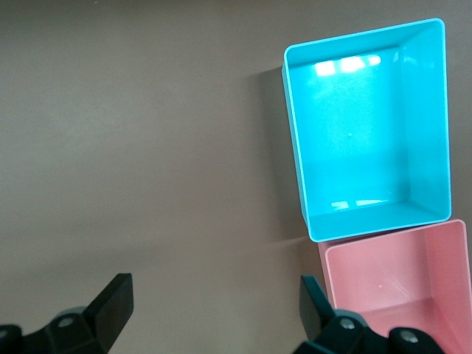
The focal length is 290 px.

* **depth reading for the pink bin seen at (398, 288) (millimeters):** 610
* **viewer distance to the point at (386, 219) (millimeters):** 507
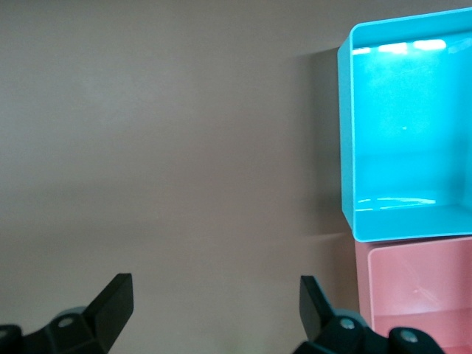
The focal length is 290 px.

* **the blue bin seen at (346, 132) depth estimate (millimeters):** 453
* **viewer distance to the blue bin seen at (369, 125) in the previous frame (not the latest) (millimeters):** 547
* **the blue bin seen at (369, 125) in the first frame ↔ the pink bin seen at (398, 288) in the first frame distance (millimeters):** 358
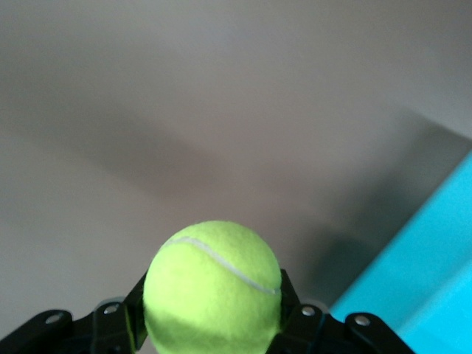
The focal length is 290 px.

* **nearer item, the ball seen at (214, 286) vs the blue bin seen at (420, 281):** ball
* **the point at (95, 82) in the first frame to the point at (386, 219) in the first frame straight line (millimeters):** 592
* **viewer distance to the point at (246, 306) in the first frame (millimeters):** 622
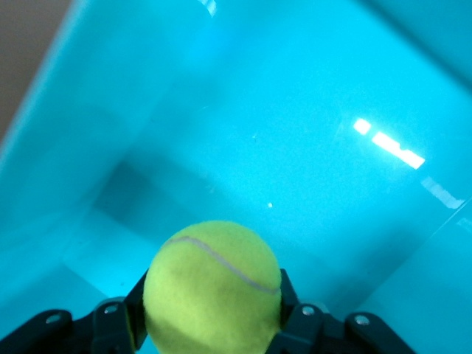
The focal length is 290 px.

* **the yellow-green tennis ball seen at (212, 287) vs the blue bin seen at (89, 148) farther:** blue bin
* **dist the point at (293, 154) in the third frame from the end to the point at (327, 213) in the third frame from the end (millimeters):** 133
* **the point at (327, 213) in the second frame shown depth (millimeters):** 549
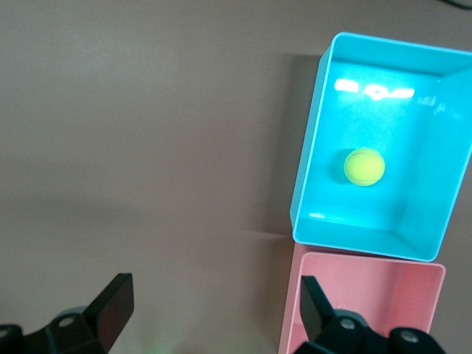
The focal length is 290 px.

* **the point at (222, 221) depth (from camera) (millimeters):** 560
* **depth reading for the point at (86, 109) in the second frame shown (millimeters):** 527
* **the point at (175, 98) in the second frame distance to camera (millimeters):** 513
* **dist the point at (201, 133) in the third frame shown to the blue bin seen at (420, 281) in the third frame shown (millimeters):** 244
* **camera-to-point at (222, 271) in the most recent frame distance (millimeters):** 584
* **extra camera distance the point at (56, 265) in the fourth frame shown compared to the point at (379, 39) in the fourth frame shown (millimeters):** 50
